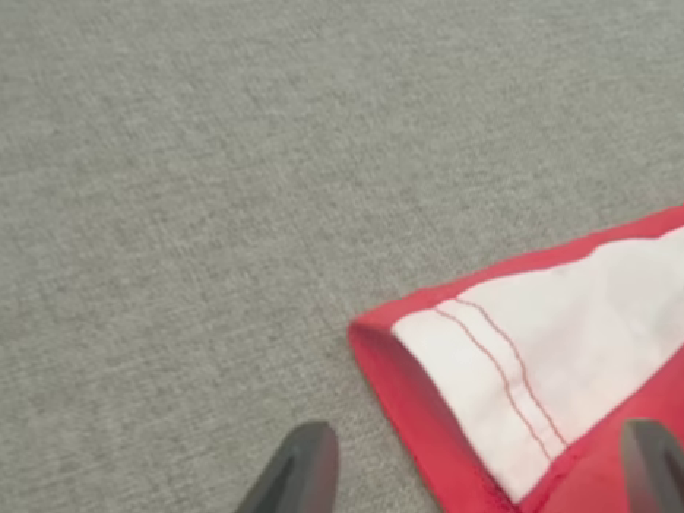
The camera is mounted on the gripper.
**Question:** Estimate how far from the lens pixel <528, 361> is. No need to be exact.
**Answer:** Its depth is about 5 inches.

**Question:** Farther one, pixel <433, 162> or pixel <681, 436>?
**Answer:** Pixel <433, 162> is further away.

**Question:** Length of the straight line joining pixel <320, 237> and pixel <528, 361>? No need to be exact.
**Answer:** Estimated: 2 inches.

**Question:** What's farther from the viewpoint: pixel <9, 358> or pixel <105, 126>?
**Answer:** Pixel <105, 126> is the farther one.

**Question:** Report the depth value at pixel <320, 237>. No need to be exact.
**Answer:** 7 inches.

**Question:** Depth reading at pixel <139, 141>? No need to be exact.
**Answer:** The camera is 7 inches from pixel <139, 141>.

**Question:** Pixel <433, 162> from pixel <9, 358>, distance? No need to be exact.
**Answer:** It's about 4 inches.

